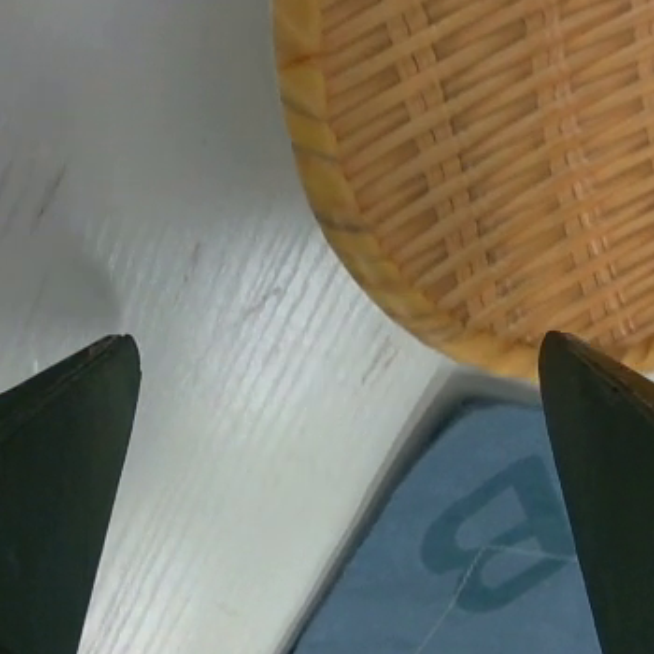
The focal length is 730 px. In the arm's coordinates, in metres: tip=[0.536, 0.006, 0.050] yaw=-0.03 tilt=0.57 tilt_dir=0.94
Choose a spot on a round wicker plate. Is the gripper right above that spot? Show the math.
Round wicker plate: pixel (597, 56)
Going straight down, the gripper lands at: (298, 298)
Gap right in the picture ≈ 0.065 m
Gap up in the picture ≈ 0.054 m
Picture right, in the arm's axes = (cos(yaw), sin(yaw)) = (cos(-0.03), sin(-0.03)) = (1.000, -0.030)
Picture up, in the arm's axes = (-sin(yaw), cos(yaw)) = (0.030, 1.000)
Move = gap right * picture right + gap up * picture up = 0.065 * (1.000, -0.030) + 0.054 * (0.030, 1.000) = (0.067, 0.052) m
New position = tip + move = (0.536, 0.006) + (0.067, 0.052) = (0.603, 0.058) m
Distance to move = sqrt(0.067^2 + 0.052^2) = 0.085 m
Lined up (within 0.02 m)? 0.085 >= 0.02, so no
